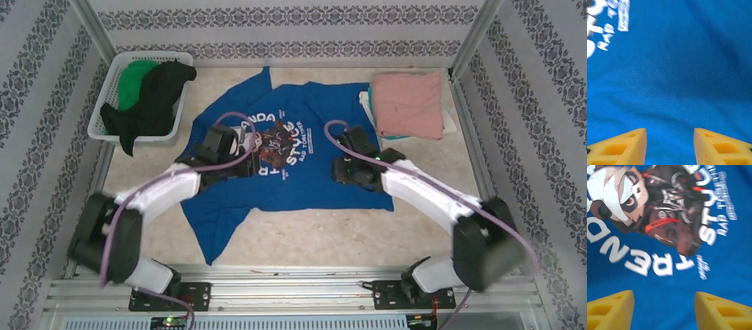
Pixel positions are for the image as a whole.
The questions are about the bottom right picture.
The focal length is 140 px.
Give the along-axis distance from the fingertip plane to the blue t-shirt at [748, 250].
Around 14.9 cm to go.

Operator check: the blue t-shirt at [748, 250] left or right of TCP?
Right for the blue t-shirt at [748, 250].

